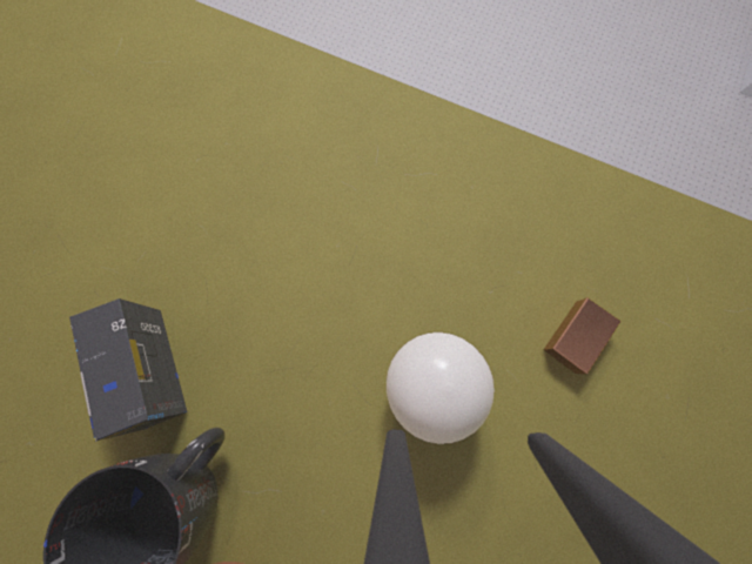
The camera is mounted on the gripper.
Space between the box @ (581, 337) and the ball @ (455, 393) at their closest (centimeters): 6.0 centimetres
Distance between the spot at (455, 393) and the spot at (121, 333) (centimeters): 22.4 centimetres
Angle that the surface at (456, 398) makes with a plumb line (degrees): 78 deg
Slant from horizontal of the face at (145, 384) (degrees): 89 deg
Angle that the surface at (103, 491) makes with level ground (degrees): 84 deg
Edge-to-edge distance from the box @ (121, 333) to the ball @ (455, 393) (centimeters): 15.5 centimetres
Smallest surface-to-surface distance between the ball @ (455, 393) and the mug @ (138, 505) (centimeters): 11.4 centimetres
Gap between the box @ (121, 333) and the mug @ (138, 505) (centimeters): 1.8 centimetres
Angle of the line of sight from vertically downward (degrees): 14 deg
